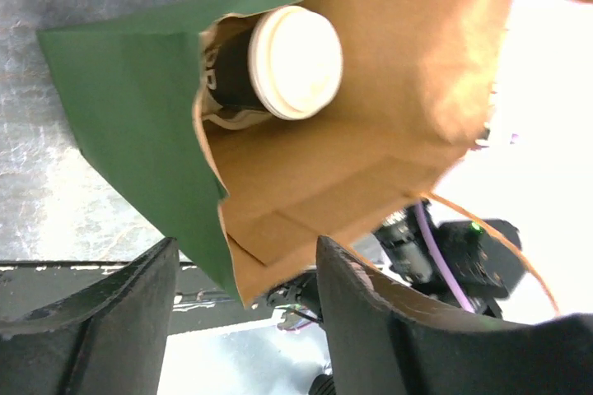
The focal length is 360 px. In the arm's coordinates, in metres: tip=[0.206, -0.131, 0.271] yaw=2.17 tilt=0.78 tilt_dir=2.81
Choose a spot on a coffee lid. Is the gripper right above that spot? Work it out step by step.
Coffee lid: pixel (296, 65)
Where the gripper would land: (99, 141)
Error right in the image ≈ 0.082 m
Error up in the image ≈ 0.061 m
Image right, in the arm's axes = (cos(yaw), sin(yaw)) = (cos(2.17), sin(2.17)) = (-0.564, 0.826)
Image up, in the arm's axes = (-sin(yaw), cos(yaw)) = (-0.826, -0.564)
Move = error right × image right + error up × image up = 0.082 × (-0.564, 0.826) + 0.061 × (-0.826, -0.564) = (-0.097, 0.033) m
Goal = tip + move = (0.206, -0.131) + (-0.097, 0.033) = (0.109, -0.098) m
Length of the move = √((-0.097)² + 0.033²) = 0.102 m
Lined up (within 0.02 m)? 0.102 ≥ 0.02, so no
